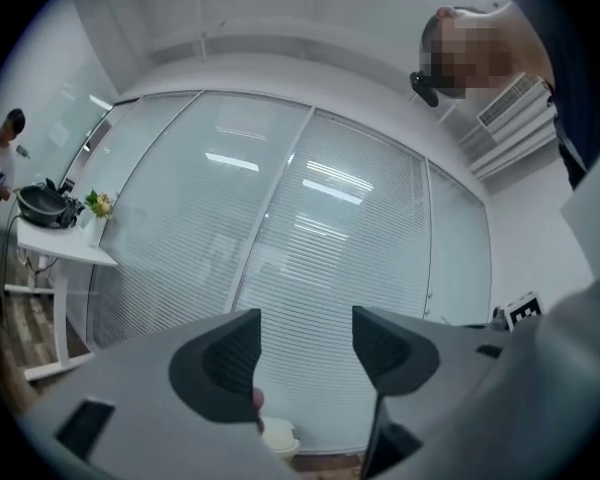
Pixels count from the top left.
### Less than 40 cm between the lens and the surface at <239, 137>? Answer yes or no.
No

### Give me the depth of the surface at <232, 195>. (in cm)
72.8 cm

### The surface at <278, 174> vs the surface at <204, 234>: is the first one nearer the camera? Answer yes or no.
No

### Estimate the distance between the camera and the surface at <185, 145>. (in cm)
76.7 cm

### Please tell me the depth of the surface at <283, 335> as seen from the camera. (in cm)
61.8 cm

### how far between the surface at <278, 174> and the surface at <283, 335>
(in cm)
80.0 cm

### How far is the surface at <324, 364> from where the picture was taken (cm)?
60.1 cm

